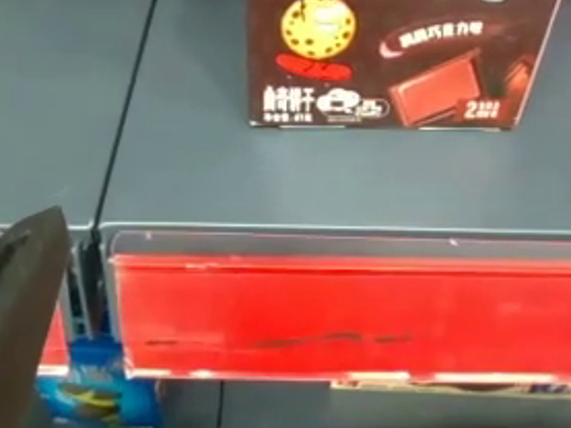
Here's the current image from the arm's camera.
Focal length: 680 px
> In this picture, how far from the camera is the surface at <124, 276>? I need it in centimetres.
19.3 centimetres
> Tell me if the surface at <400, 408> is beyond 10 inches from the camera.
yep
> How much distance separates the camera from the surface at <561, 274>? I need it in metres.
0.190 metres
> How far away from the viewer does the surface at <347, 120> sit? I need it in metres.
0.221 metres
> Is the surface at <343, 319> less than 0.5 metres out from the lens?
yep
